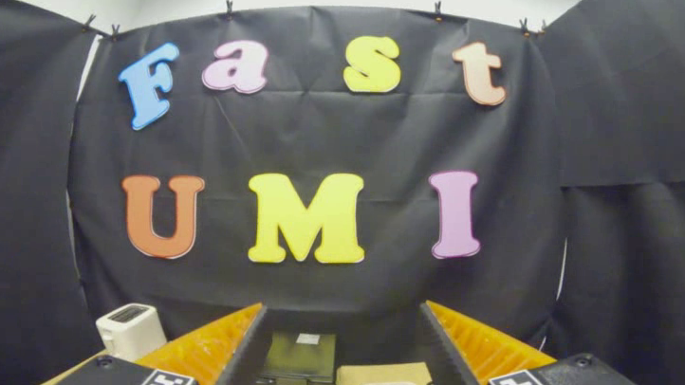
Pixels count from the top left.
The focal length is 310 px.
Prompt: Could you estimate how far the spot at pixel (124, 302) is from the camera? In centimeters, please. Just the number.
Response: 80.6

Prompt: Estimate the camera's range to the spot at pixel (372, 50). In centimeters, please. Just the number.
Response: 94.3

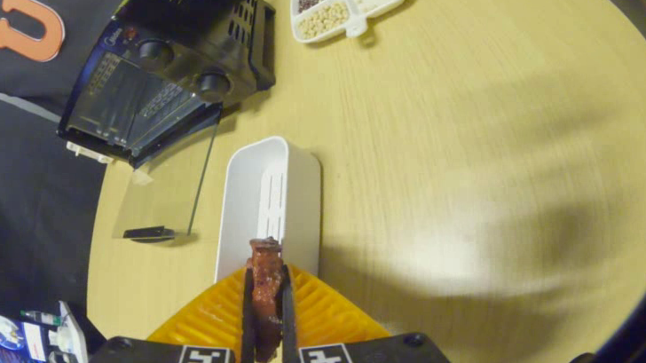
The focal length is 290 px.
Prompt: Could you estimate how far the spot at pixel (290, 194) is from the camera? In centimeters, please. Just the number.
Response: 18.4

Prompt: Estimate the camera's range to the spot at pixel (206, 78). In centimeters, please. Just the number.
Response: 25.3

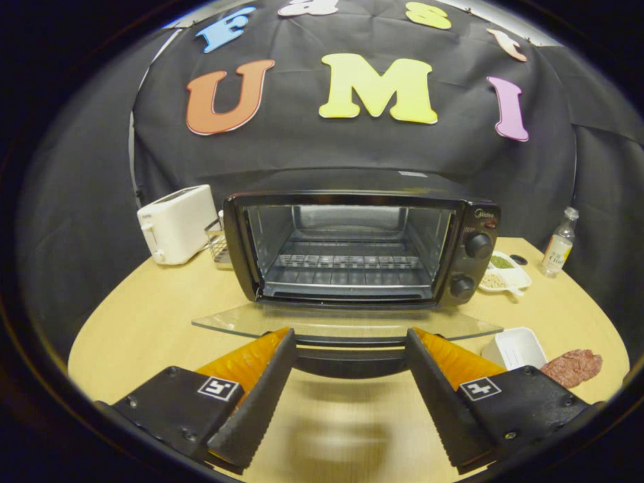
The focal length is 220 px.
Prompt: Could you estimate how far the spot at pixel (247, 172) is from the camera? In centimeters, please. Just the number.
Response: 60.4

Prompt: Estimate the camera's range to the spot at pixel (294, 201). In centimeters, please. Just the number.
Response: 23.7

